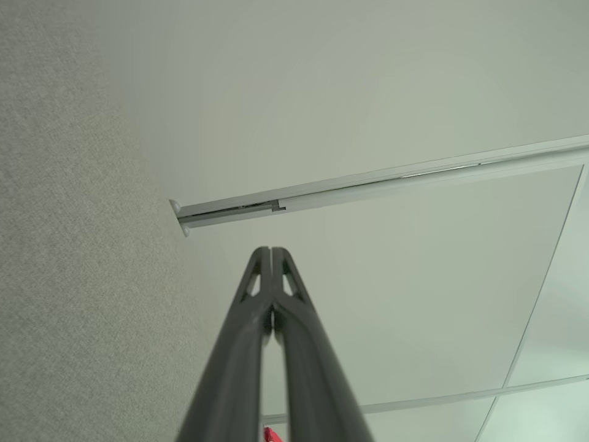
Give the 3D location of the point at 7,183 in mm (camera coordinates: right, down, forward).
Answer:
(-164, -22, 157)

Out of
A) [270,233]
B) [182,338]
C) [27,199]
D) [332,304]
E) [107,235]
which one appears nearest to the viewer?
[27,199]

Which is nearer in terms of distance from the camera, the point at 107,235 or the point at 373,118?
the point at 107,235

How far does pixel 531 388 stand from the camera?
1.219 meters

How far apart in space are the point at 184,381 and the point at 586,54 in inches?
39.50

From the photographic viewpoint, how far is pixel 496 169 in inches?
30.42

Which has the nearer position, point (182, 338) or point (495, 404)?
point (182, 338)

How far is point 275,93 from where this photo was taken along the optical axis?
645mm

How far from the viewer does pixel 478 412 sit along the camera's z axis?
4.165 ft

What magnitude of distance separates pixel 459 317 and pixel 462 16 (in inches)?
34.12

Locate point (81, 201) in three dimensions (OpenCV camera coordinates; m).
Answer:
(-0.162, -0.016, 0.218)

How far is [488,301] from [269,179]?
824 mm

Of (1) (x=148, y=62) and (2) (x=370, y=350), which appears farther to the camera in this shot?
(2) (x=370, y=350)

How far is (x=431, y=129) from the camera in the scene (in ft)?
2.355

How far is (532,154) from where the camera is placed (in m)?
0.766

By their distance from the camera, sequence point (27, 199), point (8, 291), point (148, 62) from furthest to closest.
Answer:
1. point (148, 62)
2. point (27, 199)
3. point (8, 291)

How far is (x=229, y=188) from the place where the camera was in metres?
0.740

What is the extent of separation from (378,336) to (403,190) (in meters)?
0.539

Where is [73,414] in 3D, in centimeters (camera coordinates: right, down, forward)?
(-13.6, 12.0, 16.8)

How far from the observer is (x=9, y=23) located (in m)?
0.183

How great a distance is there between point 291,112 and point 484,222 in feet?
1.998

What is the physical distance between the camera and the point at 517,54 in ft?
2.149

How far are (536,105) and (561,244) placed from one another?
0.444m
